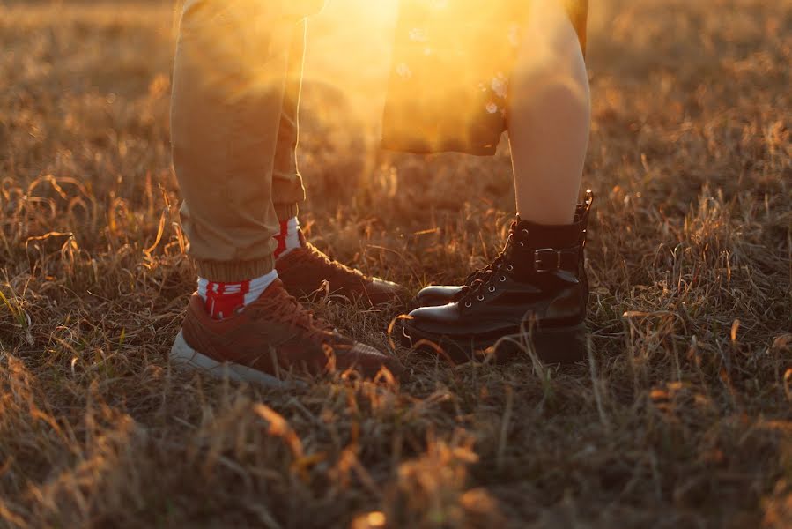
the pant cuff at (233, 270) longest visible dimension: 0.10 m
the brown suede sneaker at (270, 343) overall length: 0.29 m
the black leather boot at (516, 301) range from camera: 1.55 m
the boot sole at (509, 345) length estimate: 0.25 m
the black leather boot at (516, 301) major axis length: 0.27 m
